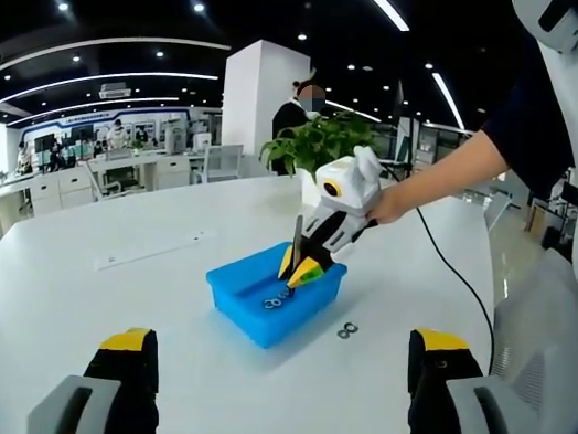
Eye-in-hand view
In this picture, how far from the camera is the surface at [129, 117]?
Around 440.3 cm.

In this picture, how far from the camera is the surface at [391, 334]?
Around 26.0 cm.

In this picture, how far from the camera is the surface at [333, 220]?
Around 32.7 cm.

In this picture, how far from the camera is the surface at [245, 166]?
Around 316.9 cm.

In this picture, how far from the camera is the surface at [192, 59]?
Around 354.3 cm.

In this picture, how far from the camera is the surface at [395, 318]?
Around 29.0 cm.

